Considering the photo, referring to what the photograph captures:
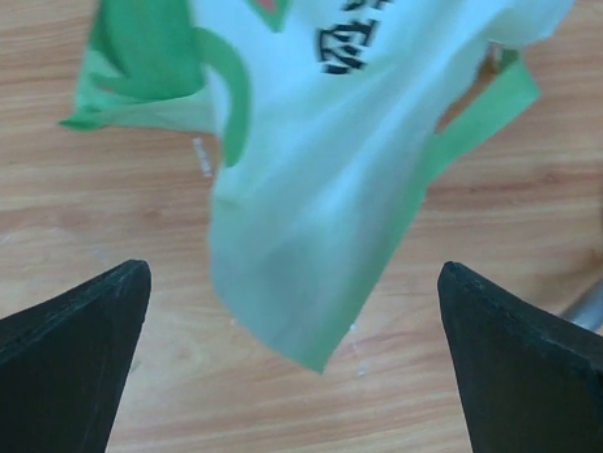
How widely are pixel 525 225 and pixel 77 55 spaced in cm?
31.2

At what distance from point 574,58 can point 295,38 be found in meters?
0.240

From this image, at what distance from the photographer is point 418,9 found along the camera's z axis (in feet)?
0.609

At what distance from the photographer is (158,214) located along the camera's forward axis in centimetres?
32.4

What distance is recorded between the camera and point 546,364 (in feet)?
0.267

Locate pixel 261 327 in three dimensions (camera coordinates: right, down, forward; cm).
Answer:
(-1.3, 3.4, 17.1)

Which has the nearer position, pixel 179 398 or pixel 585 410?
pixel 585 410

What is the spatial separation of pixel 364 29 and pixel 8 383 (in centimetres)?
16.4

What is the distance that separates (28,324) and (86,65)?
9.02 inches

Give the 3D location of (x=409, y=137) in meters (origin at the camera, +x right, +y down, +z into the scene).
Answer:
(0.040, -0.033, 0.187)

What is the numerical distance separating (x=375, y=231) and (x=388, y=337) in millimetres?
155

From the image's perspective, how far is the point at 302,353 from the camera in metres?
0.181

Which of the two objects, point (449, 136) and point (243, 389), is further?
point (243, 389)

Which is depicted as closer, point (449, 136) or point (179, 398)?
point (449, 136)

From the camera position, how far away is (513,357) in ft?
0.310

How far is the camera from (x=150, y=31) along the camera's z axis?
0.250m

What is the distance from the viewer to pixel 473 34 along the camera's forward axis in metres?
0.164

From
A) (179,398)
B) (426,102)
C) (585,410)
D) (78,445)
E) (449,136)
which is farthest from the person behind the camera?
(179,398)

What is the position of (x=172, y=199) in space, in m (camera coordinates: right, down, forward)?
(-0.082, -0.018, 0.325)

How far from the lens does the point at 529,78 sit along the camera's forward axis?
0.711 feet

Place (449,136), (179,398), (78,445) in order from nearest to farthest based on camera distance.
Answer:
(78,445), (449,136), (179,398)

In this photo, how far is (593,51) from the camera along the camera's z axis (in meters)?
0.337

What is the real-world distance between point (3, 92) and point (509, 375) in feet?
1.118
